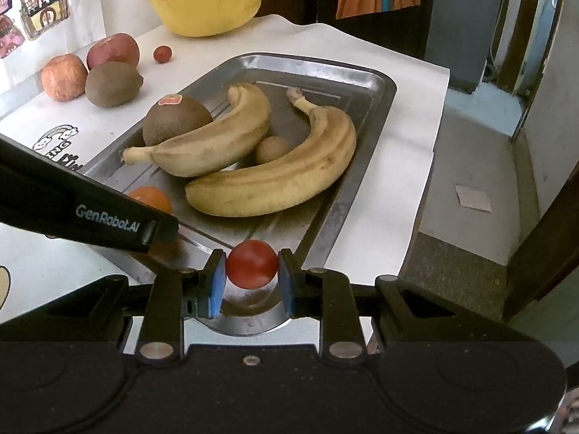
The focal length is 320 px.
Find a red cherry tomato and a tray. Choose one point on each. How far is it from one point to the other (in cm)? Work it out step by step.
Red cherry tomato: pixel (251, 263), depth ≈ 13.4 cm
Tray: pixel (309, 228), depth ≈ 20.3 cm
Difference in the image plane ≈ 3.7 cm
Depth difference = 20.3 - 13.4 = 6.9 cm
Total distance = √(difference in the image plane² + depth difference²) = √(3.7² + 6.9²) = 7.8 cm
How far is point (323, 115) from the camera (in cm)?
24.7
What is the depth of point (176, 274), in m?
0.090
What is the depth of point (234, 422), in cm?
3.9
